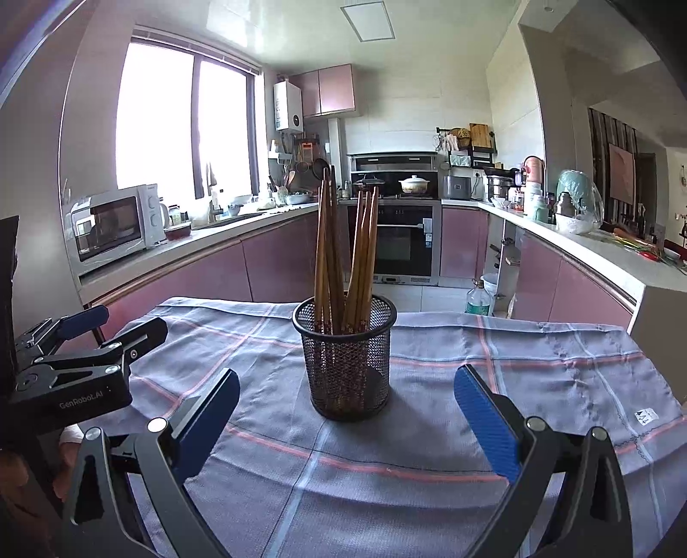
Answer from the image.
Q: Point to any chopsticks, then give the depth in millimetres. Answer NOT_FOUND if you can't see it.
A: (334, 265), 259 millimeters
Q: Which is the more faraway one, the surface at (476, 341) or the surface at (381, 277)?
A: The surface at (381, 277).
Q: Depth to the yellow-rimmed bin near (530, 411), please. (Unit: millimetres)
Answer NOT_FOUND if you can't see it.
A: NOT_FOUND
